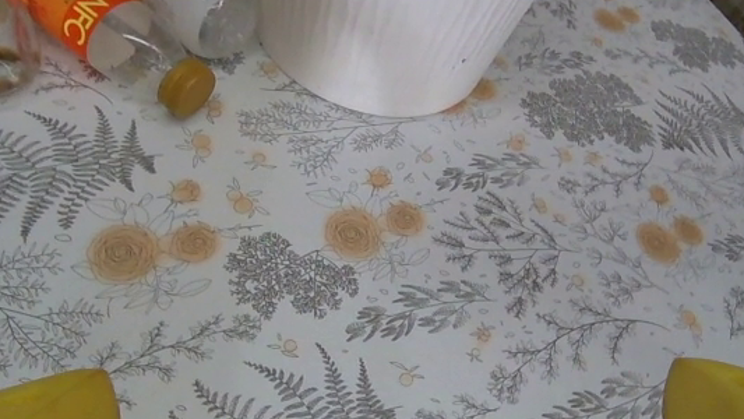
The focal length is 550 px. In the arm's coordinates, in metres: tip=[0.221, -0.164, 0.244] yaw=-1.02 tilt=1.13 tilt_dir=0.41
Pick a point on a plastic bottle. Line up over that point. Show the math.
Plastic bottle: at (78, 3)
Where the gripper would land: below the image
Offset right in the image ≈ -0.161 m
Offset up in the image ≈ 0.292 m
Image right, in the arm's axes = (cos(yaw), sin(yaw)) = (cos(-1.02), sin(-1.02)) = (0.523, -0.852)
Image up, in the arm's axes = (-sin(yaw), cos(yaw)) = (0.852, 0.523)
Move = offset right × image right + offset up × image up = -0.161 × (0.523, -0.852) + 0.292 × (0.852, 0.523) = (0.165, 0.290) m
Goal = tip + move = (0.221, -0.164) + (0.165, 0.290) = (0.386, 0.126) m
Distance to move = √(0.165² + 0.290²) = 0.334 m
Already lined up (within 0.02 m)? 0.334 ≥ 0.02, so no
